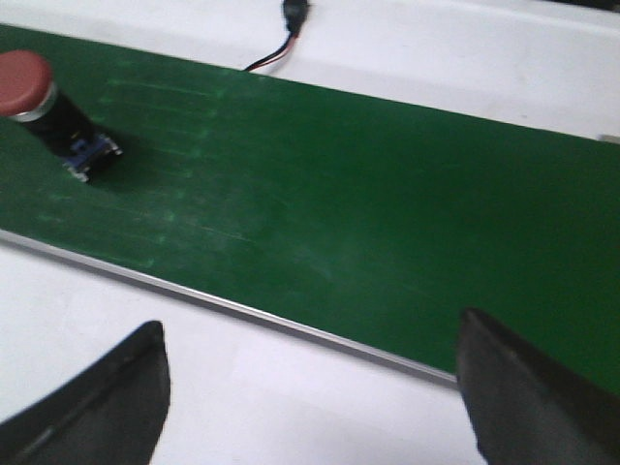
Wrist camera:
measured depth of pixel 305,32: 0.403 meters.
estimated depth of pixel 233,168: 0.283 meters.
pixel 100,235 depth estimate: 0.276 meters.
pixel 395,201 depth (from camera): 0.268 meters.
